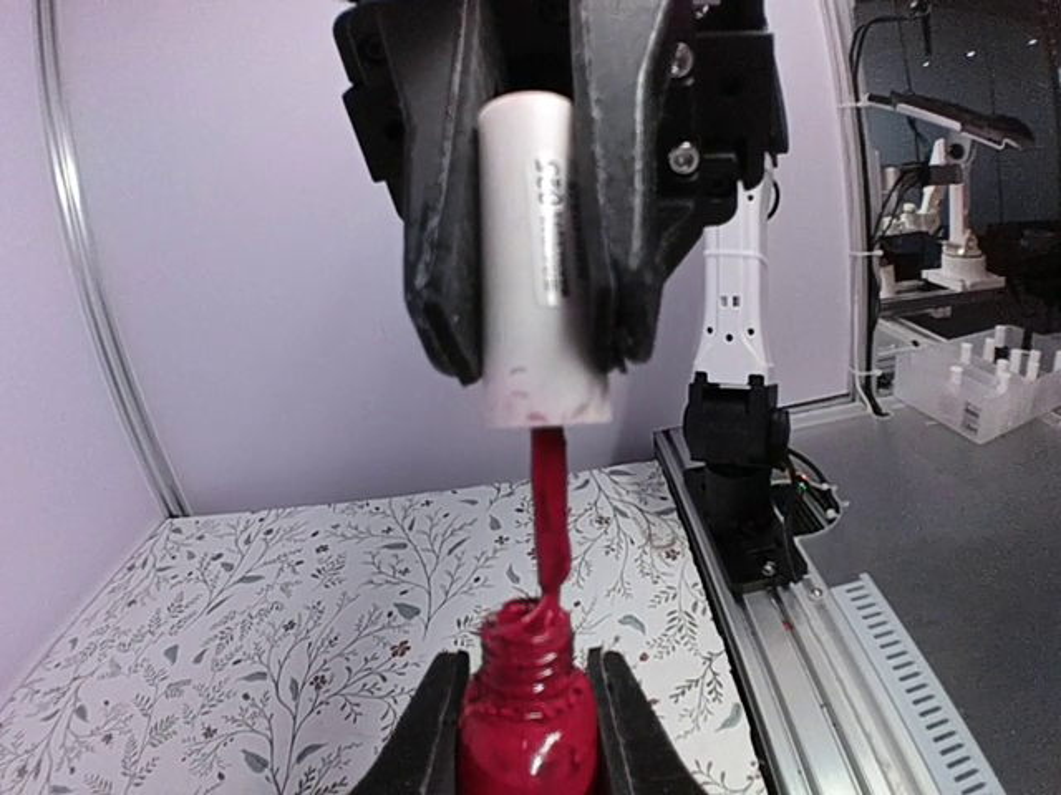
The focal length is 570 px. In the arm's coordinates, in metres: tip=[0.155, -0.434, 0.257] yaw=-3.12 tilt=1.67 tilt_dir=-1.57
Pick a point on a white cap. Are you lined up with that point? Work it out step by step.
White cap: at (539, 249)
Going straight down, the gripper lands at: (526, 675)
Gap right in the picture ~ 0.015 m
Gap up in the picture ~ -0.004 m
Picture right, in the arm's axes = (cos(yaw), sin(yaw)) = (cos(-3.12), sin(-3.12)) = (-1.000, -0.022)
Picture up, in the arm's axes = (-sin(yaw), cos(yaw)) = (0.022, -1.000)
Move = gap right * picture right + gap up * picture up = 0.015 * (-1.000, -0.022) + (-0.004) * (0.022, -1.000) = (-0.015, 0.004) m
Target = tip + move = (0.155, -0.434) + (-0.015, 0.004) = (0.140, -0.430) m
Distance to move = sqrt((-0.015)**2 + 0.004**2) = 0.016 m
Lined up (within 0.02 m)? 0.016 < 0.02, so yes
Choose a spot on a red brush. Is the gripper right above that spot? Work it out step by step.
Red brush: at (547, 499)
Going straight down, the gripper lands at: (526, 675)
Gap right in the picture ~ 0.011 m
Gap up in the picture ~ -0.010 m, ignoring height (the point only appears above the landing spot because of the viewpoint)
Picture right, in the arm's axes = (cos(yaw), sin(yaw)) = (cos(-3.12), sin(-3.12)) = (-1.000, -0.022)
Picture up, in the arm's axes = (-sin(yaw), cos(yaw)) = (0.022, -1.000)
Move = gap right * picture right + gap up * picture up = 0.011 * (-1.000, -0.022) + (-0.010) * (0.022, -1.000) = (-0.011, 0.010) m
Target = tip + move = (0.155, -0.434) + (-0.011, 0.010) = (0.144, -0.424) m
Distance to move = sqrt((-0.011)**2 + 0.010**2) = 0.015 m
Lined up (within 0.02 m)? 0.015 < 0.02, so yes
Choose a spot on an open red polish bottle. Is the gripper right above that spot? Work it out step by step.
Open red polish bottle: at (528, 729)
Going straight down, the gripper lands at: (526, 675)
Gap right in the picture ~ 0.003 m
Gap up in the picture ~ -0.026 m
Picture right, in the arm's axes = (cos(yaw), sin(yaw)) = (cos(-3.12), sin(-3.12)) = (-1.000, -0.022)
Picture up, in the arm's axes = (-sin(yaw), cos(yaw)) = (0.022, -1.000)
Move = gap right * picture right + gap up * picture up = 0.003 * (-1.000, -0.022) + (-0.026) * (0.022, -1.000) = (-0.004, 0.026) m
Target = tip + move = (0.155, -0.434) + (-0.004, 0.026) = (0.151, -0.408) m
Distance to move = sqrt((-0.004)**2 + 0.026**2) = 0.026 m
Lined up (within 0.02 m)? 0.026 >= 0.02, so no
